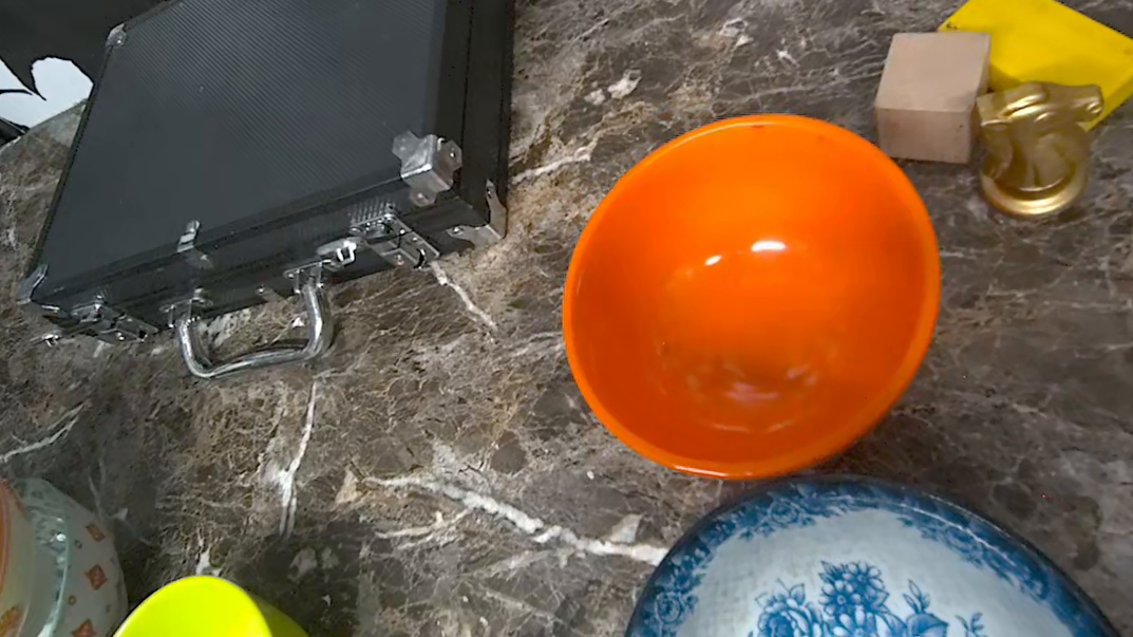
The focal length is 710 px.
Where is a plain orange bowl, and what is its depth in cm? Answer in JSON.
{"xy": [756, 270], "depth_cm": 25.1}
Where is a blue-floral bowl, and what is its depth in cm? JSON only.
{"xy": [841, 583], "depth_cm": 20.6}
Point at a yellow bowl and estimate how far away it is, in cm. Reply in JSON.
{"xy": [200, 628], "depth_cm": 29.5}
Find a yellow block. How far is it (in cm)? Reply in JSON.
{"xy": [1052, 47], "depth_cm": 24.1}
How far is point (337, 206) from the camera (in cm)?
31.9
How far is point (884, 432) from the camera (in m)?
0.234
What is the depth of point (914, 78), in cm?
24.4
